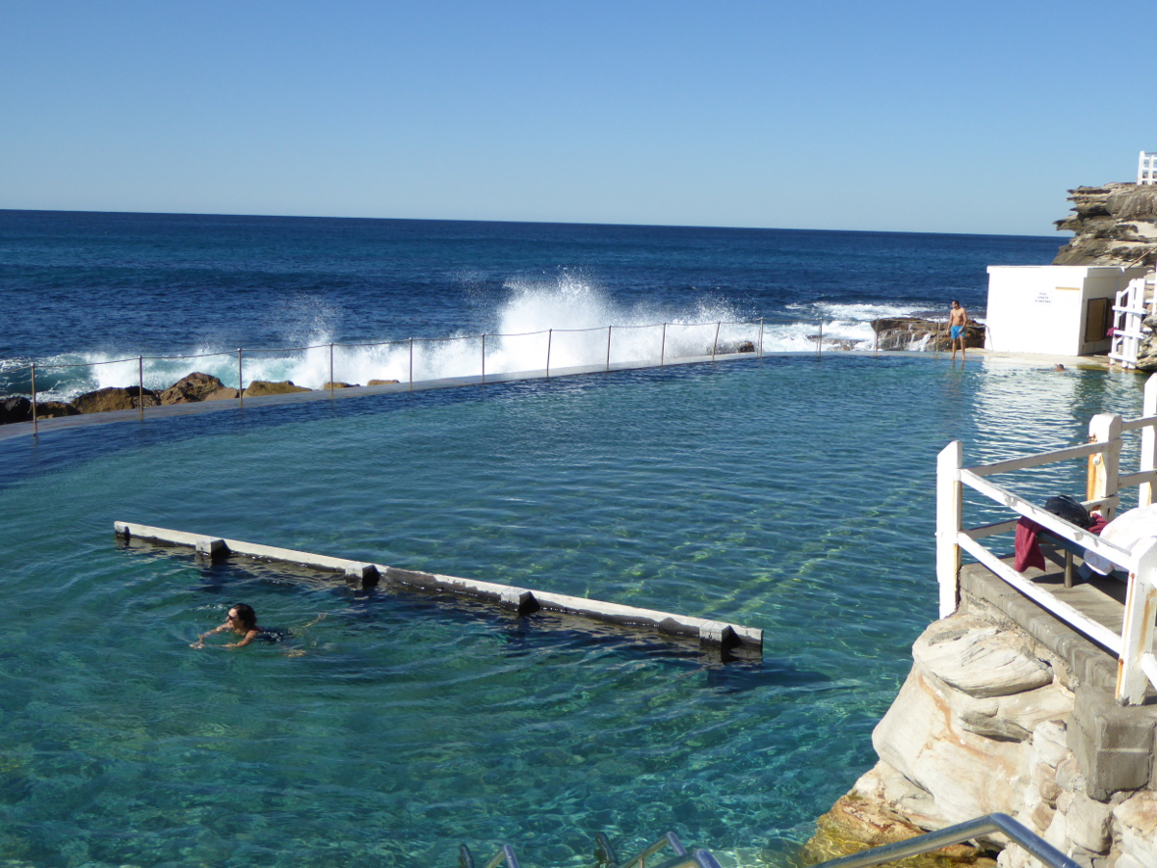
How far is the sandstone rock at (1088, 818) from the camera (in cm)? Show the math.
Opposite edges: (1084, 793), (1084, 848)
Real size ≈ 26.4 cm
Size in the image = 848 − 793 = 55 px
Focal length ≈ 970 px
Depth = focal length × real size ÷ size in the image = 970 × 26.4 ÷ 55 = 465.6 cm
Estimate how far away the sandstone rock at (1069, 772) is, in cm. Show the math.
Opposite edges: (1068, 752), (1085, 791)
Real size ≈ 20.9 cm
Size in the image = √((1085 − 1068)² + (791 − 752)²) = 43 px
Depth = focal length × real size ÷ size in the image = 970 × 20.9 ÷ 43 = 471.5 cm
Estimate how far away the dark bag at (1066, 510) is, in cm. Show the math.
Opposite edges: (1046, 499), (1093, 523)
Real size ≈ 34.1 cm
Size in the image = √((1093 − 1046)² + (523 − 499)²) = 53 px
Depth = focal length × real size ÷ size in the image = 970 × 34.1 ÷ 53 = 624.1 cm
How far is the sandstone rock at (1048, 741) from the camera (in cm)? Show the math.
Opposite edges: (1050, 720), (1050, 767)
Real size ≈ 24.3 cm
Size in the image = 767 − 720 = 47 px
Depth = focal length × real size ÷ size in the image = 970 × 24.3 ÷ 47 = 501.5 cm
